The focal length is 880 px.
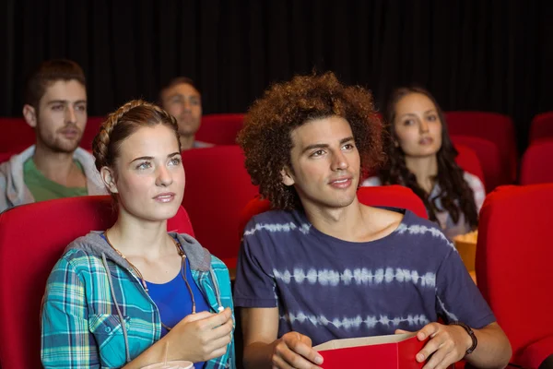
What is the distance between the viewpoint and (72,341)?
1.87 metres

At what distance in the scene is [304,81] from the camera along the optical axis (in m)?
2.44

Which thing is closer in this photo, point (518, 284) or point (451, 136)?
point (518, 284)

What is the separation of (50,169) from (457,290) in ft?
6.09

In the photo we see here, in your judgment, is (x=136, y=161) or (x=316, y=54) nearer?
(x=136, y=161)

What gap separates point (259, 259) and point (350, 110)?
1.64 ft

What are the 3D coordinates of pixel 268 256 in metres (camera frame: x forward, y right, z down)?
(2.27, -0.02, 0.19)

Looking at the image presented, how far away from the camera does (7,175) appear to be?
10.9 ft

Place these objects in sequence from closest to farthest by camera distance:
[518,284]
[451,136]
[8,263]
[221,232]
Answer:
[8,263]
[518,284]
[221,232]
[451,136]

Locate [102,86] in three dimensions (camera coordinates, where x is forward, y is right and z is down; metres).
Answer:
(6.04, -1.20, -0.68)

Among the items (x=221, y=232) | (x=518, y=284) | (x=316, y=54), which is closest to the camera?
(x=518, y=284)

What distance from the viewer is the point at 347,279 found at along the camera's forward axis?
2248 mm

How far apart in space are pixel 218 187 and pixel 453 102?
3.39m

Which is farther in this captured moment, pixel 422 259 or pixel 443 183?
pixel 443 183

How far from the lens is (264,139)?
241cm

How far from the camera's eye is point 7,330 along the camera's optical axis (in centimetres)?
200

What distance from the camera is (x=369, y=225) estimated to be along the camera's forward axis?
2.32 metres

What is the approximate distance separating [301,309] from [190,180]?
4.45ft

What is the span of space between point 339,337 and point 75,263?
0.71 m

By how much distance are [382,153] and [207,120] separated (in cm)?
288

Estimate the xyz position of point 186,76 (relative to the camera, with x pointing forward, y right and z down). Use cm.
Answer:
(622, -64, -77)

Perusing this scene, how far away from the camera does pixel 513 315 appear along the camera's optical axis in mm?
2420

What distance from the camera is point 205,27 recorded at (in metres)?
6.21
